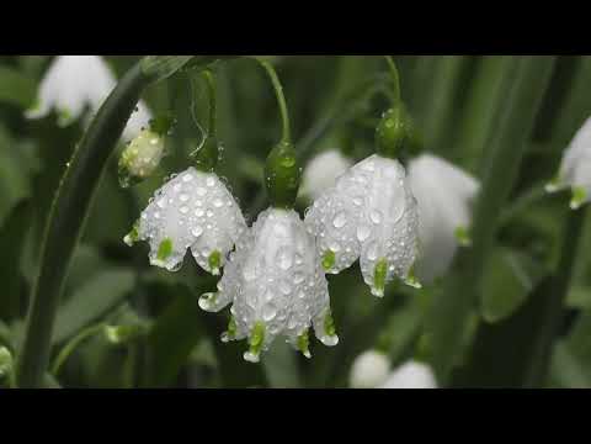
<question>Less than 50 centimetres between the lens and the green tip on petal at (255, 343)? Return a boolean.</question>
<answer>True</answer>
<question>What's the distance from my viewpoint to the green flower stem at (78, 211)? Round it. Use a full sentence.</question>
<answer>The camera is separated from the green flower stem at (78, 211) by 23 centimetres.</answer>
<question>Does the drooping flower head at (276, 265) sit beyond the 50 centimetres mark from the camera? Return a boolean.</question>
<answer>False</answer>
<question>How much is the distance from the green flower stem at (78, 211) to the bud casing at stem top at (282, 175)? Round it. Use a full sentence.</question>
<answer>The distance of the green flower stem at (78, 211) from the bud casing at stem top at (282, 175) is about 3 centimetres.</answer>
